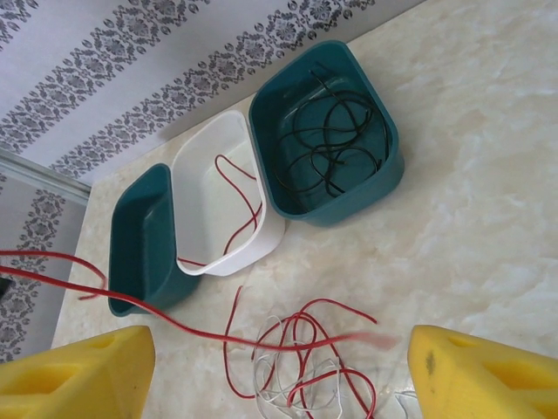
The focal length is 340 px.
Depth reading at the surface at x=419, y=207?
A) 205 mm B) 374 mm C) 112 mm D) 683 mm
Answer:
B)
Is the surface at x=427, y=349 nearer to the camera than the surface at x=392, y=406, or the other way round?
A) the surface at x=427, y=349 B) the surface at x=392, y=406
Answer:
A)
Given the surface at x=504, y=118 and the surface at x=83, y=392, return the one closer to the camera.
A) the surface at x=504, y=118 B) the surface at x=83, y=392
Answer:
B)
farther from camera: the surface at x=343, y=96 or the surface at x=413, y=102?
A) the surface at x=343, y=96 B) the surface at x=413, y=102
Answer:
A)
